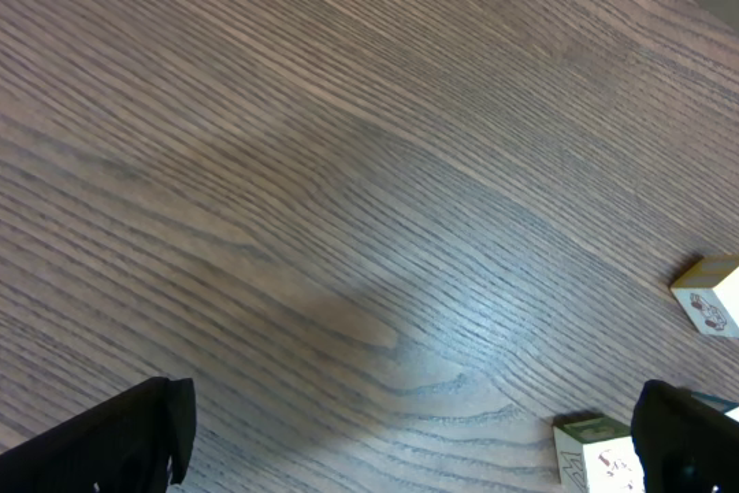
Question: Estimate how much forward motion is left before the fingertips draw even with the white cube at (725, 292).
(A) 112 millimetres
(B) 245 millimetres
(C) 536 millimetres
Answer: (A) 112 millimetres

Question: Is the white cube at (725, 292) leftward or rightward of the gripper?
(A) right
(B) left
Answer: (A) right

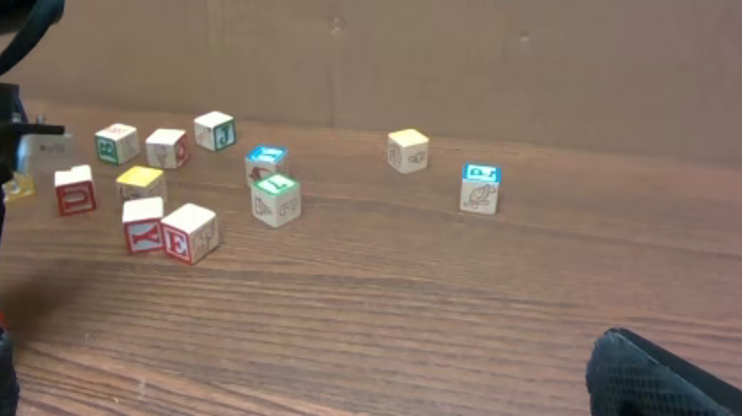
Question: Estimate how much forward motion is left before the fingertips draw even with the lettered cube at (192, 236).
(A) 278 millimetres
(B) 476 millimetres
Answer: (A) 278 millimetres

Question: Is the red-marked white cube at (69, 181) leftward or rightward of the gripper?
(A) right
(B) left
Answer: (B) left

